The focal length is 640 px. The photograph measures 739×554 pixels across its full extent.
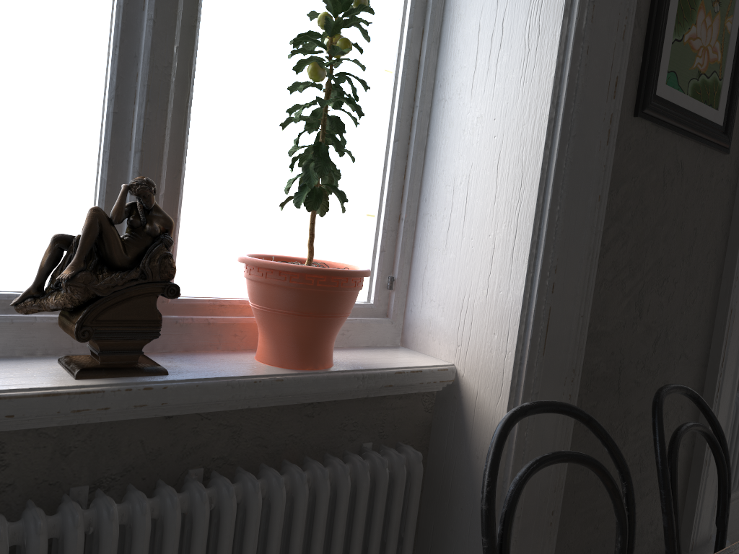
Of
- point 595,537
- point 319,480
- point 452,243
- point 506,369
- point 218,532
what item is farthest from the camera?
point 595,537

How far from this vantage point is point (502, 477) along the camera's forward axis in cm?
139

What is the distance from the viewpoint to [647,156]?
5.23 feet

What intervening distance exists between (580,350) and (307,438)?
2.11ft

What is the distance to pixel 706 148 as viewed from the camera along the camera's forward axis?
5.87 ft

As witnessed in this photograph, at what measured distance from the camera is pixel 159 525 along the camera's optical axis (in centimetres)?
106

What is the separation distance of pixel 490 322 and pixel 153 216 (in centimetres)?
73

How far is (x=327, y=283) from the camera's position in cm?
120

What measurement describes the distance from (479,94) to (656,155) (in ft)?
1.65

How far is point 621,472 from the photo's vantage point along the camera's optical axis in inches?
49.0

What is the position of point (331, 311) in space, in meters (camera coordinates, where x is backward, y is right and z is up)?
(-1.23, -0.13, -0.07)

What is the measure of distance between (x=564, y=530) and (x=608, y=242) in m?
0.72

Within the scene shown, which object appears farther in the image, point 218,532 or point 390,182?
point 390,182

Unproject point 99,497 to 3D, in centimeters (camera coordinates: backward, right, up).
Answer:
(-100, -47, -35)

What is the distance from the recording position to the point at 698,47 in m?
1.67

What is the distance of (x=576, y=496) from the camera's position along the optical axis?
1.60 metres

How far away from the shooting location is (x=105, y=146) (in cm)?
116

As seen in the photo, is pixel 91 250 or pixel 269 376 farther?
pixel 269 376

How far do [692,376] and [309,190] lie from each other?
1.34m

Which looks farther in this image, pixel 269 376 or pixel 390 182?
pixel 390 182

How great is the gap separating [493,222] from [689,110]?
686 millimetres

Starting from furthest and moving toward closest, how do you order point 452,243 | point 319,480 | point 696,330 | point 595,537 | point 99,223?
point 696,330
point 595,537
point 452,243
point 319,480
point 99,223

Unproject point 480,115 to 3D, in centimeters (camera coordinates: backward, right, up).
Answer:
(-147, 19, 37)
